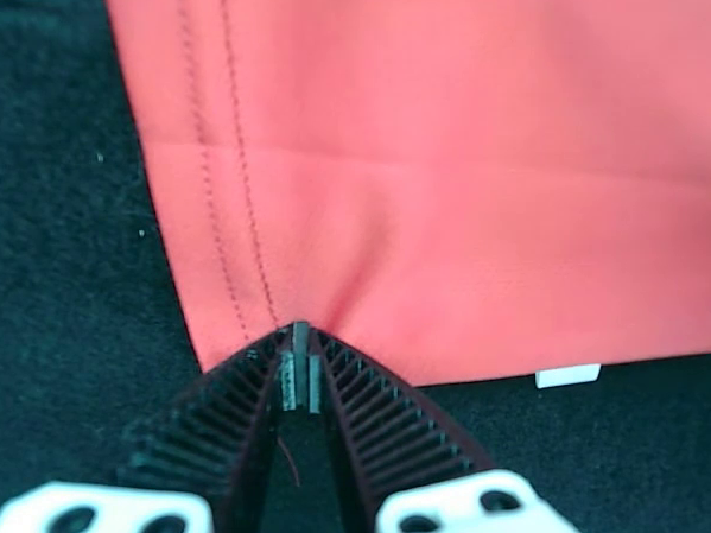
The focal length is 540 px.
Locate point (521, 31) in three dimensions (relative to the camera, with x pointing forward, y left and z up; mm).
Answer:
(122, -38, 53)

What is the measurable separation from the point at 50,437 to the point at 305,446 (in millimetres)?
64

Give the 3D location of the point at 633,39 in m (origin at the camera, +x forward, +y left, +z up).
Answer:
(0.127, -0.065, 0.053)

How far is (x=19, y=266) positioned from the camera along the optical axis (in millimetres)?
122

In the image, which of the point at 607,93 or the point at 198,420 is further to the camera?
the point at 607,93

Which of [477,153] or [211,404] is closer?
[211,404]

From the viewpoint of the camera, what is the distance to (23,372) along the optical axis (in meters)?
0.13

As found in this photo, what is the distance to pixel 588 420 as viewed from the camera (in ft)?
0.55

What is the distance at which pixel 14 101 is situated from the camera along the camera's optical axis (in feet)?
0.36

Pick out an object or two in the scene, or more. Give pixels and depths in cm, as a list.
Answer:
- red shirt (459, 188): 13.1 cm

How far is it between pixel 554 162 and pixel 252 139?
74mm

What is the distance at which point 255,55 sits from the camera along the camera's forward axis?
0.11m

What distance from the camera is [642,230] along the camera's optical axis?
0.14 metres

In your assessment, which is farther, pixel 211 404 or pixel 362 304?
pixel 362 304

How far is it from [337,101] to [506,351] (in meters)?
0.08

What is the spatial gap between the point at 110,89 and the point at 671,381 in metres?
0.17

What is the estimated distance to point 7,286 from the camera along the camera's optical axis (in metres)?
0.12

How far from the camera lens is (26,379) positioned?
0.13m
